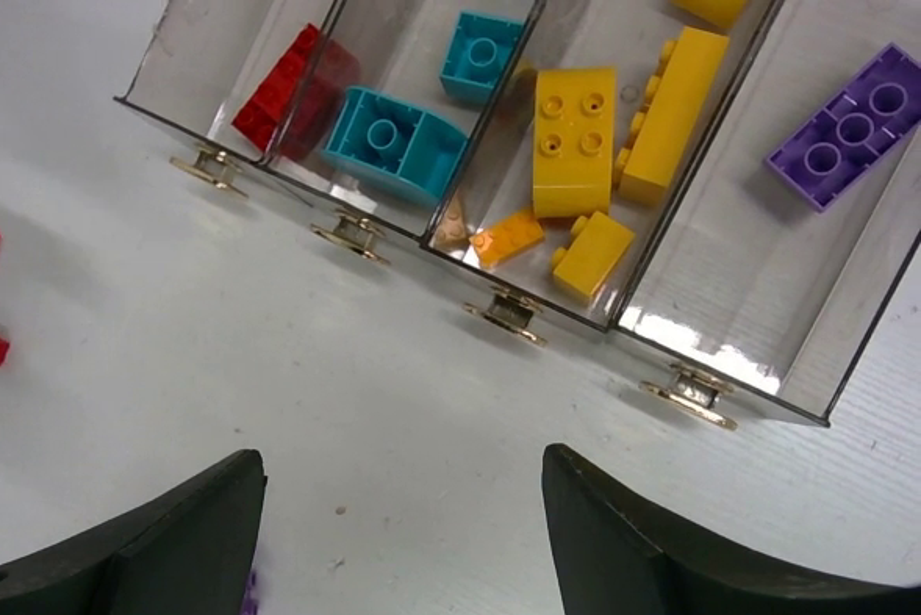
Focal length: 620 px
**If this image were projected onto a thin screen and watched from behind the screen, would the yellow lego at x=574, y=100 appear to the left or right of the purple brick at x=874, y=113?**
right

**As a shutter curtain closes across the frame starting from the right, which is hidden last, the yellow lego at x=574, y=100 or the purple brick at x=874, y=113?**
the yellow lego

